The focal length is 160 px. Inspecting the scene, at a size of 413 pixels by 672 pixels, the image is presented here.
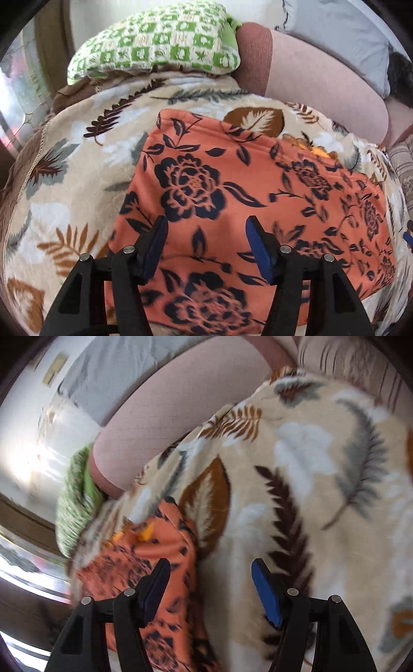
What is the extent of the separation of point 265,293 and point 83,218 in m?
0.215

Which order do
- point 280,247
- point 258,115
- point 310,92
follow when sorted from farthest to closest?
point 310,92 > point 258,115 > point 280,247

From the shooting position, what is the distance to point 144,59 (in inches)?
10.44

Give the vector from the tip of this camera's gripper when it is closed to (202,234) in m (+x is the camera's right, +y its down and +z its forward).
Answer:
(-0.004, 0.018, 0.011)

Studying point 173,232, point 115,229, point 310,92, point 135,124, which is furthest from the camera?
point 310,92

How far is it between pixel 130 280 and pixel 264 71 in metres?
0.481

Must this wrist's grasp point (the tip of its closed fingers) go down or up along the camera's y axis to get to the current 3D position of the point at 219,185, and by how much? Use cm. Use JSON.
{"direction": "up", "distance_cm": 2.6}

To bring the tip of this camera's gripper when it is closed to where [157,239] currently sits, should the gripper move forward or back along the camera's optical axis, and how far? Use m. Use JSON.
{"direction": "back", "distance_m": 0.042}

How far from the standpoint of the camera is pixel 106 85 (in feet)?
0.837

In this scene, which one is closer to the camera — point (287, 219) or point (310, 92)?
point (287, 219)

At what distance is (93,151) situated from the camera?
0.206 m

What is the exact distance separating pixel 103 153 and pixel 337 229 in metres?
0.347

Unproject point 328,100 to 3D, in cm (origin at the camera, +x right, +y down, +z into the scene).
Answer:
(37.6, -24.0, 33.8)

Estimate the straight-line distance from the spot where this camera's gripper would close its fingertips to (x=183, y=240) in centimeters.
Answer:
3.0

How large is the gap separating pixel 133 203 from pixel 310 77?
1.698ft

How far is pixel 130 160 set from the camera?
0.201 metres

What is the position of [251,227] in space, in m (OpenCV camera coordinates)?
(0.031, 0.033, 0.102)

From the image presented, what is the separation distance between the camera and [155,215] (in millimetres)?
137

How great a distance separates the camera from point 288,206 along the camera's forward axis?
6.35 inches

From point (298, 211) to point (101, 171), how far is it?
259 mm

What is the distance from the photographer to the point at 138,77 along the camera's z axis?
272 millimetres

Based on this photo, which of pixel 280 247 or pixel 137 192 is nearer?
pixel 280 247

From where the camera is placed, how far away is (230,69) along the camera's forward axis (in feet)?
0.965

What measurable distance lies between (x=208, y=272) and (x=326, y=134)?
15.55 inches

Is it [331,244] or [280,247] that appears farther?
[331,244]

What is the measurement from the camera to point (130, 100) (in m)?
0.271

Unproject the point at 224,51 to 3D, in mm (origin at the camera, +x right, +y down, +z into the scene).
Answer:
(43, -282, 271)
